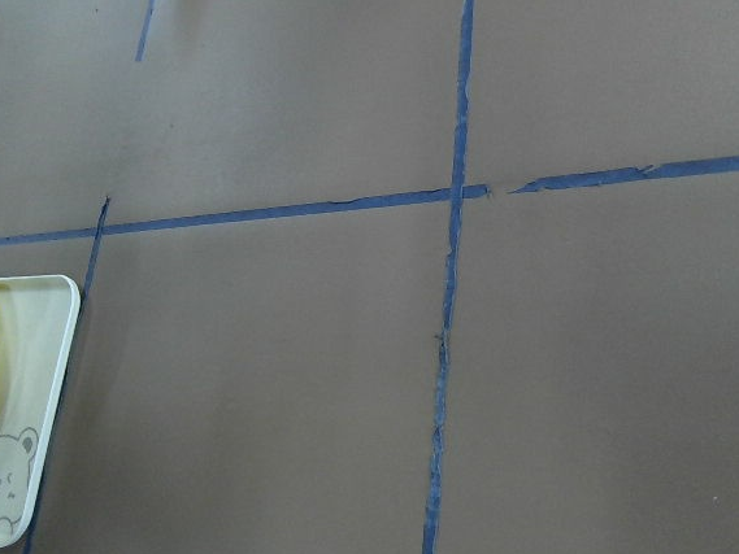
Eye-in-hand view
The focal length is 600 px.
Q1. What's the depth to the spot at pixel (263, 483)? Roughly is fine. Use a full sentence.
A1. The z-distance from the camera to the spot at pixel (263, 483) is 458 mm.

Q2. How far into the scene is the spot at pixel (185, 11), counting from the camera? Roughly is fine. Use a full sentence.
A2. The spot at pixel (185, 11) has a depth from the camera of 677 mm.

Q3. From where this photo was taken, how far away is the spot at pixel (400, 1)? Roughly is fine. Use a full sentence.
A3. Measured from the camera, the spot at pixel (400, 1) is 528 mm away.

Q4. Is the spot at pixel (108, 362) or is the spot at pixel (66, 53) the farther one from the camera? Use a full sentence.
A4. Looking at the spot at pixel (108, 362) and the spot at pixel (66, 53), the one further back is the spot at pixel (66, 53).

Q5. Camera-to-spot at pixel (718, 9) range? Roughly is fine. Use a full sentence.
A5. In camera coordinates, the spot at pixel (718, 9) has a depth of 394 mm.

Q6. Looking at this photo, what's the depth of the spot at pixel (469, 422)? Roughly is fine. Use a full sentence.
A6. In camera coordinates, the spot at pixel (469, 422) has a depth of 395 mm.

